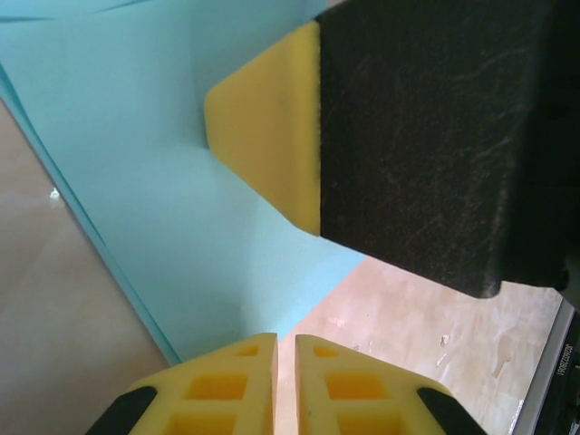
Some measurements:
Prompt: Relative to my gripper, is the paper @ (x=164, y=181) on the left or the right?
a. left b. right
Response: a

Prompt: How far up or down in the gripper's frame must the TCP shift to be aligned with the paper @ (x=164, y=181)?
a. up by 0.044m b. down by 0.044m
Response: a

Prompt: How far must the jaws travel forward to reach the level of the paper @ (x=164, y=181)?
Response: 0.008m.

